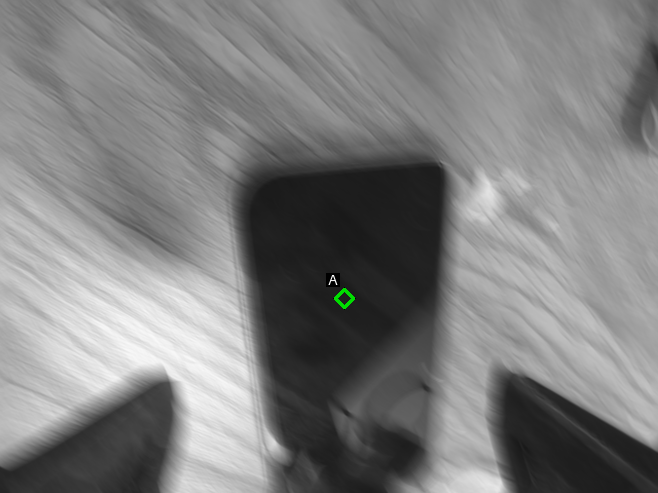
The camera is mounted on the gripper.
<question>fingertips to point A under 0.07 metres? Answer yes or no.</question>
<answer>yes</answer>
